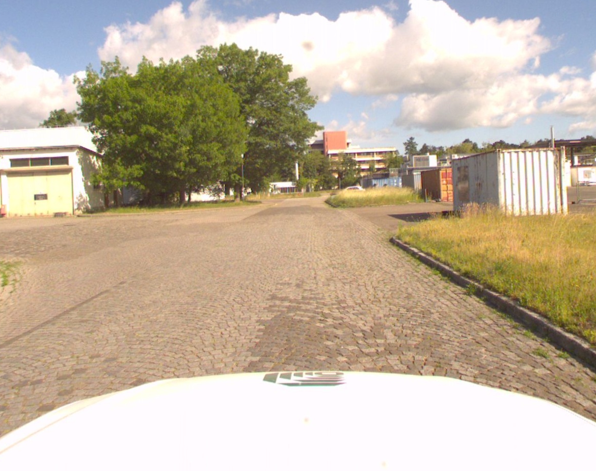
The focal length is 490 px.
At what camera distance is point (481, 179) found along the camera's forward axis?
19556mm

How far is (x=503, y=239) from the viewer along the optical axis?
31.2ft

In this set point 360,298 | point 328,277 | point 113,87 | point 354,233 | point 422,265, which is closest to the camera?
point 360,298

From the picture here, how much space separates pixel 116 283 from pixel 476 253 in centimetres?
650

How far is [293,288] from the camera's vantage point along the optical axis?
24.9 feet

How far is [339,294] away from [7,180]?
41.3m

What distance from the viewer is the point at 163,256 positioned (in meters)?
12.4

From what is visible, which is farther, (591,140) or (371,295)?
(591,140)

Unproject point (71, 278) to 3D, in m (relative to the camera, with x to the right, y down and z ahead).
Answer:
(-4.52, 0.82, 9.94)

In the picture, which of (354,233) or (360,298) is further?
(354,233)

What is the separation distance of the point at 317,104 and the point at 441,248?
45.4m

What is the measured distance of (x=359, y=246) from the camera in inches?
524

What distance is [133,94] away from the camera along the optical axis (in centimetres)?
3726

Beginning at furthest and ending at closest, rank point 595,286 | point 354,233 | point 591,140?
1. point 591,140
2. point 354,233
3. point 595,286

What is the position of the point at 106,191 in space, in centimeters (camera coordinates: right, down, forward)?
(-1548, -352, 3956)

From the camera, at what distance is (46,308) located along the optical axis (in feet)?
23.7

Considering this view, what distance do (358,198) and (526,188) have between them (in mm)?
22744

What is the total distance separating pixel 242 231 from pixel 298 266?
9.16 metres

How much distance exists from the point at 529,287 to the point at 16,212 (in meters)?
43.0

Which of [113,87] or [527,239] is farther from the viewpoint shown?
[113,87]

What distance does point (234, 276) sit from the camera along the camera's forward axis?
8.83 meters

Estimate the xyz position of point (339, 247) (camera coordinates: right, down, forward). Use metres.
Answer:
(1.09, 0.29, 13.14)

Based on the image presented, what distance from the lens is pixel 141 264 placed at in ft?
36.6
